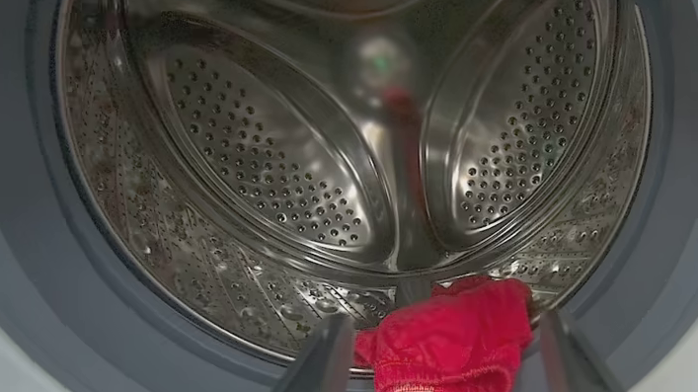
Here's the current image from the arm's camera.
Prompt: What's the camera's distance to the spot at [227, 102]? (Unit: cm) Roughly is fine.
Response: Approx. 59 cm.

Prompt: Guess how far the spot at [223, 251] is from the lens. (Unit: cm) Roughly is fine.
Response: Approx. 59 cm.

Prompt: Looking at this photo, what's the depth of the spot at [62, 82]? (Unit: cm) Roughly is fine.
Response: Approx. 29 cm.

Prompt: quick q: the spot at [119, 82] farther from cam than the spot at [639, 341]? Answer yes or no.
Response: Yes.

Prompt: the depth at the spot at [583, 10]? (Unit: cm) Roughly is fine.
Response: Approx. 49 cm.

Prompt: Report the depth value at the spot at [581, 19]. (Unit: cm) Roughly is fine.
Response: Approx. 50 cm.

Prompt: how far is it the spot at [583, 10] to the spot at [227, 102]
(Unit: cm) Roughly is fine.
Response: Approx. 39 cm.

